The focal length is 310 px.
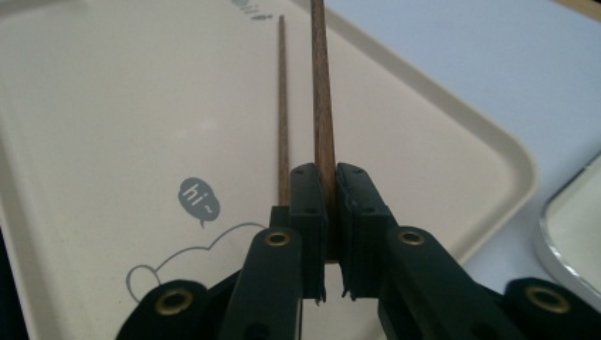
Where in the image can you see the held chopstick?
[322, 106]

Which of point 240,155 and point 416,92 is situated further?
point 416,92

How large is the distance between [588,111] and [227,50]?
0.943 ft

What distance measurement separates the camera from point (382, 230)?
76mm

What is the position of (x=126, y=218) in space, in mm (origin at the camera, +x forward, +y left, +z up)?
(168, 95, -27)

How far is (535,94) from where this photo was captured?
24.3cm

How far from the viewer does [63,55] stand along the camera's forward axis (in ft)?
0.794

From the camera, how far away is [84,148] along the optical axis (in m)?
0.193

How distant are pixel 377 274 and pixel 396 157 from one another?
13.2 centimetres

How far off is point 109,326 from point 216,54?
7.90 inches

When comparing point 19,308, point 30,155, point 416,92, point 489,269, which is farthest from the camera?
point 416,92

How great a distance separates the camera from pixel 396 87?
235 mm

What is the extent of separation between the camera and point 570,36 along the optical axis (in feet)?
0.955

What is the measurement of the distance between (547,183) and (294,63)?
196 millimetres

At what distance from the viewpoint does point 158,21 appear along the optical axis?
275mm

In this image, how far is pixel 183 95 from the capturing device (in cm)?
22.2

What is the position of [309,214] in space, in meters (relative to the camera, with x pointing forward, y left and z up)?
(0.076, -0.002, -0.011)

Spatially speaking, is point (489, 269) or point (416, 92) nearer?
point (489, 269)
